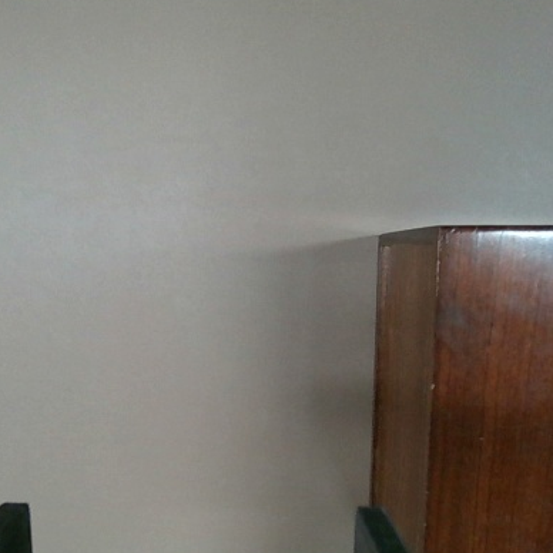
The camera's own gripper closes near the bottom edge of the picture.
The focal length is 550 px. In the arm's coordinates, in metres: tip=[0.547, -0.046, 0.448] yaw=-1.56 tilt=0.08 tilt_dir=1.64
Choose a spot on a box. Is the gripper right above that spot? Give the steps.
Box: pixel (536, 408)
Where the gripper would land: (250, 345)
Offset right in the picture ≈ 0.212 m
Offset up in the picture ≈ -0.020 m
Picture right, in the arm's axes = (cos(yaw), sin(yaw)) = (cos(-1.56), sin(-1.56)) = (0.011, -1.000)
Picture up, in the arm's axes = (-sin(yaw), cos(yaw)) = (1.000, 0.011)
Move = offset right * picture right + offset up * picture up = 0.212 * (0.011, -1.000) + (-0.020) * (1.000, 0.011) = (-0.018, -0.212) m
New position = tip + move = (0.547, -0.046) + (-0.018, -0.212) = (0.529, -0.258) m
Distance to move = sqrt((-0.018)^2 + (-0.212)^2) = 0.213 m
Lined up (within 0.02 m)? 0.213 >= 0.02, so no
